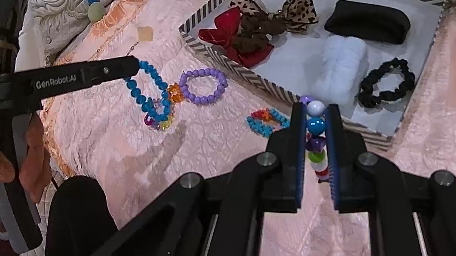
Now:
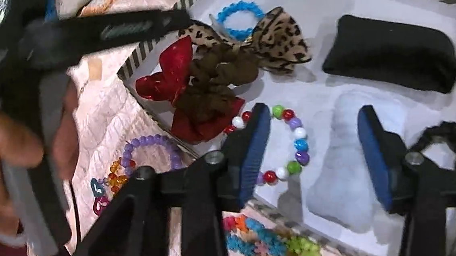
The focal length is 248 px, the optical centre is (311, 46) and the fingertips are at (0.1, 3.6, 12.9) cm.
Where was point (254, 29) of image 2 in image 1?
[284, 3]
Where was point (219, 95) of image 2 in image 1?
[259, 38]
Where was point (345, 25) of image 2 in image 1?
[340, 5]
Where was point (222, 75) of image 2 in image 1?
[261, 27]
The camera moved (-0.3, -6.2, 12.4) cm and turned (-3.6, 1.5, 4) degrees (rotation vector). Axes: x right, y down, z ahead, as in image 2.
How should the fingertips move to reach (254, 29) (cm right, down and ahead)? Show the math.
Same point in image 1: (284, 3)
Lens distortion: small
Without the rotation = (284, 3) rotated by (3.6, -1.5, -4) degrees = (273, -11)
Shift in y = -11 - 29 = -40 px
Pixels from centre = -11 - 46 = -57 px
Depth = (focal length × move down - pixels from centre × move ahead) / shift = (248 × (-6.2) - (-57) × 12.4) / (-40) = (-1537.6 - (-706.8)) / (-40) = -830.8 / (-40) = 20.8 cm
Right of the camera = (x - centre x) × depth / focal length = (254 - 311) × 20.8 / 248 = -4.8 cm
Down from the camera = (y - centre y) × depth / focal length = (29 - 46) × 20.8 / 248 = -1.4 cm
From the fingertips = (right, down, depth) - fingertips = (-4.8, -1.4, 20.8) - (0.1, 3.6, 12.9) = (-4.9, -5.0, 7.9) cm
Would closing now pinch that exact spot? no
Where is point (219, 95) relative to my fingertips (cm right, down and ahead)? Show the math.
Same point in image 1: (259, 38)
Lens distortion: small
Without the rotation = (259, 38) rotated by (3.6, -1.5, -4) degrees = (251, 26)
Shift in y = 26 - 95 = -69 px
Pixels from centre = 26 - 46 = -20 px
Depth = (focal length × move down - pixels from centre × move ahead) / shift = (248 × (-6.2) - (-20) × 12.4) / (-69) = (-1537.6 - (-248)) / (-69) = -1289.6 / (-69) = 18.7 cm
Right of the camera ≈ -7.4 cm
Down from the camera ≈ 3.9 cm
From the fingertips = (right, down, depth) - fingertips = (-7.4, 3.9, 18.7) - (0.1, 3.6, 12.9) = (-7.5, 0.3, 5.8) cm
Would closing now pinch that exact spot? no
